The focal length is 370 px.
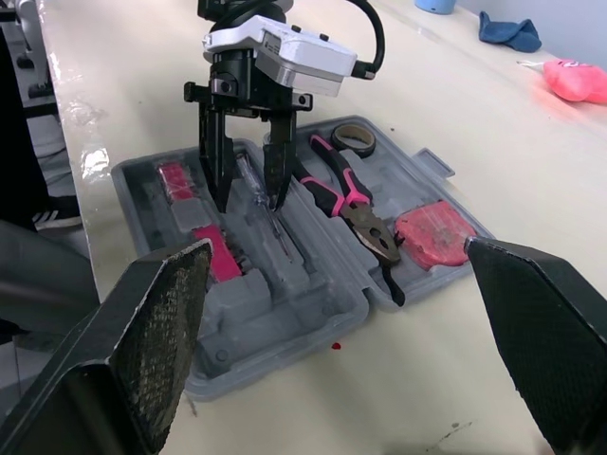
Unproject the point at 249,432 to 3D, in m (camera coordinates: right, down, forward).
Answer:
(-0.028, 0.108, 0.193)

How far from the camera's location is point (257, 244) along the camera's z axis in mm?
268

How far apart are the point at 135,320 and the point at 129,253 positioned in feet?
0.721

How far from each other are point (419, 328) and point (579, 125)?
440 mm

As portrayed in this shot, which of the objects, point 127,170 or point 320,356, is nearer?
point 320,356

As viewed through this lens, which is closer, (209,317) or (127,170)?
(209,317)

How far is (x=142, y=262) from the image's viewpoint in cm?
7.5

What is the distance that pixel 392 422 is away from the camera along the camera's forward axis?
0.675 feet

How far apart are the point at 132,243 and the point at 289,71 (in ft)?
0.540

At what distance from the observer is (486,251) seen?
92 millimetres

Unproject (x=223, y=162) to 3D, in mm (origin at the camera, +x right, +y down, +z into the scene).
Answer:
(-56, -44, 262)

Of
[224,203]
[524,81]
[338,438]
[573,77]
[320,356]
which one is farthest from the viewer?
[524,81]

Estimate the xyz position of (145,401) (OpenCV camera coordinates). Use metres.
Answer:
(-0.027, 0.030, 0.063)

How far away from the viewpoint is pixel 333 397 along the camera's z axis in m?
0.210

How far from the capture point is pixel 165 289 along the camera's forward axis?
2.86 inches

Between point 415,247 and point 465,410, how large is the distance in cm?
11.0

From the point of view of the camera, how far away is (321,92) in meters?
0.209

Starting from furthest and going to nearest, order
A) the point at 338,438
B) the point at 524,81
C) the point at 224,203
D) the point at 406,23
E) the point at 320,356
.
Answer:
the point at 406,23
the point at 524,81
the point at 224,203
the point at 320,356
the point at 338,438

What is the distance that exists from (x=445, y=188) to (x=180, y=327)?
1.054 feet

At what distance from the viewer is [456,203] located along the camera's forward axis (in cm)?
30.8

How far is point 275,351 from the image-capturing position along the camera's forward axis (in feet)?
0.685

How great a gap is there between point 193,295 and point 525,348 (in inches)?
2.89

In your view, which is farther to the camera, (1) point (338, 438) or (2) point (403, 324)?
(2) point (403, 324)
